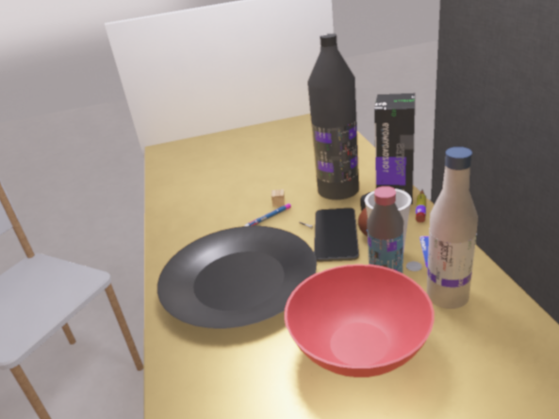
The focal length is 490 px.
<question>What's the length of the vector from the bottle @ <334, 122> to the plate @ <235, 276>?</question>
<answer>Around 334 millimeters, point to point.</answer>
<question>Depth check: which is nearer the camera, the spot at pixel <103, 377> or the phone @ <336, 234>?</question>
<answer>Should be the phone @ <336, 234>.</answer>
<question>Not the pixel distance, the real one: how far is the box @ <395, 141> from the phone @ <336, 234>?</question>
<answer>Just about 198 millimeters.</answer>
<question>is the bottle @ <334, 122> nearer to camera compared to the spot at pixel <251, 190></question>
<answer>Yes.</answer>
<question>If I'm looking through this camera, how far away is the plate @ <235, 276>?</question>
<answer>It's 815 millimeters away.</answer>
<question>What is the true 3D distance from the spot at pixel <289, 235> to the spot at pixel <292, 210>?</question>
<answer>It's about 121 millimeters.</answer>
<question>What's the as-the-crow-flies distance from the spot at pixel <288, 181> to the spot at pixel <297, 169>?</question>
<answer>About 54 millimeters.</answer>
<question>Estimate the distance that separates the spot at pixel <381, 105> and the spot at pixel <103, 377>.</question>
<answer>Just about 1586 millimeters.</answer>
